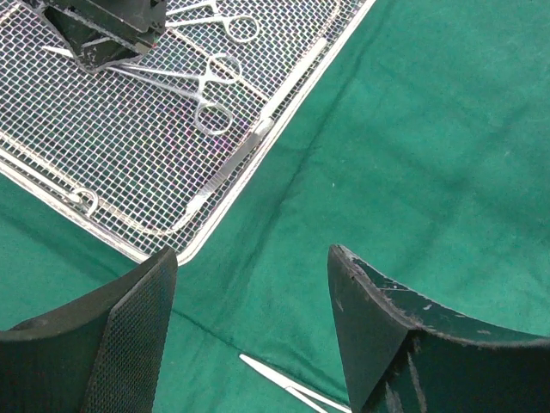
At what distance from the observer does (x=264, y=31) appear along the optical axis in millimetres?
342

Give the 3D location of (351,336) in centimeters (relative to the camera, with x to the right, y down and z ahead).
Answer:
(2.3, 4.0, 11.5)

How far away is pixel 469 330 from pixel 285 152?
26.6cm

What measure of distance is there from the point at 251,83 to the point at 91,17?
14.9cm

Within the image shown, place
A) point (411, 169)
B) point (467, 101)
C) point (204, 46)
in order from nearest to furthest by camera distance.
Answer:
point (204, 46), point (411, 169), point (467, 101)

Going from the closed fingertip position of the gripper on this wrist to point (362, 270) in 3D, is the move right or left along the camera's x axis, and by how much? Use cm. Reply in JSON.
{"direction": "right", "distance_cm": 3.6}

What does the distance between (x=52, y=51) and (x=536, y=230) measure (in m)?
0.474

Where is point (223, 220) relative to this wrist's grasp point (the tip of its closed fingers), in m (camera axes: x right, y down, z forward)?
(-0.033, -0.008, 0.149)

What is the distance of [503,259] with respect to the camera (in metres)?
0.366

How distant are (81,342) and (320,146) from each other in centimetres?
29.1

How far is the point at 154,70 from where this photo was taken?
0.302m

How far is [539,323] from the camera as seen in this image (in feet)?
1.188

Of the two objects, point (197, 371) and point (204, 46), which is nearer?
point (197, 371)

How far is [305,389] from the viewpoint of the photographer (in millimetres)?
288

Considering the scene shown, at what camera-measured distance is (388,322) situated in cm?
8.5

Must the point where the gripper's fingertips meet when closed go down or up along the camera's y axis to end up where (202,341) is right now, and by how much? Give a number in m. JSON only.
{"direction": "down", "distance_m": 0.081}

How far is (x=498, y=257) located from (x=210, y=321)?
27.9 centimetres

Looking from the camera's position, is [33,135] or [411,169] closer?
[33,135]

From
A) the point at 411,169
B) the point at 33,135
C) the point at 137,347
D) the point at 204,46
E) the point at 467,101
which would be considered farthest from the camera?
the point at 467,101

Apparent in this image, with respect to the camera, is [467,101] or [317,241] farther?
[467,101]

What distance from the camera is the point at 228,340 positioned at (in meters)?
0.279

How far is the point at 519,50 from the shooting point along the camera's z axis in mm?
432

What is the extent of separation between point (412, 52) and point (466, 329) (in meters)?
0.381

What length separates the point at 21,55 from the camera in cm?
28.1

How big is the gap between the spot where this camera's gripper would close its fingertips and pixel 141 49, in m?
0.156

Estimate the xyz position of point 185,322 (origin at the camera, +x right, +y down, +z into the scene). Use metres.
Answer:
(-0.067, 0.086, 0.273)

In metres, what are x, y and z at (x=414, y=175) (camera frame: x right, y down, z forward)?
(0.131, -0.029, 0.358)
